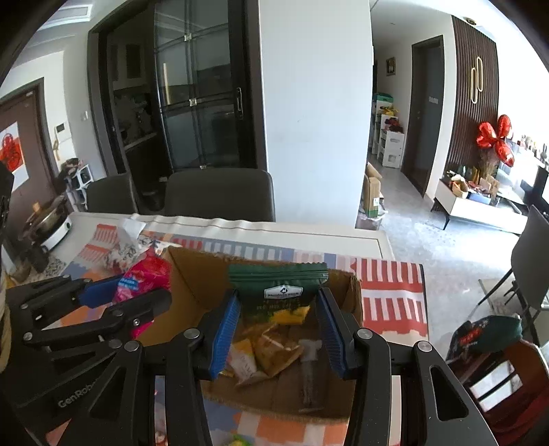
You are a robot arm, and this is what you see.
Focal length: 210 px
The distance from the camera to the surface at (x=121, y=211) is 0.72 meters.
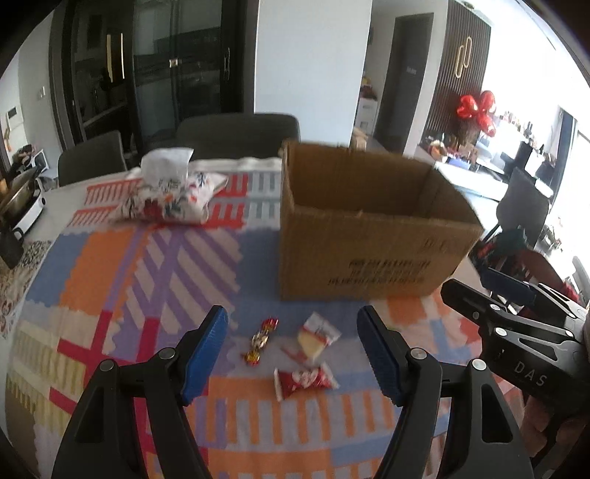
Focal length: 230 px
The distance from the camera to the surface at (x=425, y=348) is 0.24 meters.
